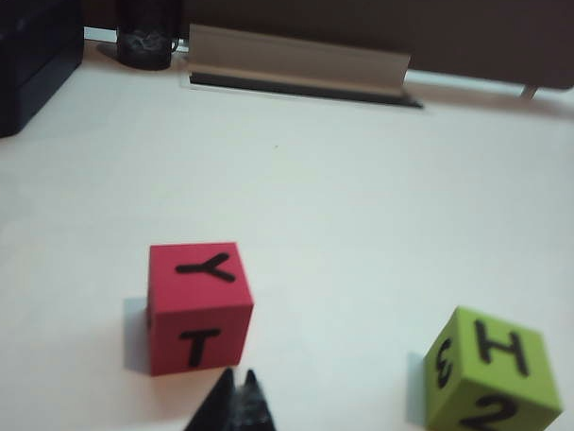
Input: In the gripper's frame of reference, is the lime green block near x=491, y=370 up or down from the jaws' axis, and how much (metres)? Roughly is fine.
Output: Down: 0.10 metres.
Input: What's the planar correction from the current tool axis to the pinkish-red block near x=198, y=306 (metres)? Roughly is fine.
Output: Left: 0.03 metres, down: 0.06 metres.
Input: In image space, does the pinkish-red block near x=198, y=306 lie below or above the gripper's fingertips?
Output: Above.
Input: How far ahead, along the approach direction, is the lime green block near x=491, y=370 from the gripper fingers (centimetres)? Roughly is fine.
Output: 9 centimetres.
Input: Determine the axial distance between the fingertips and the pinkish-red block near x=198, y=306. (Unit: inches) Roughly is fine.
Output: 4 inches.
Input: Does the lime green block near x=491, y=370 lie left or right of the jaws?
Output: Right.
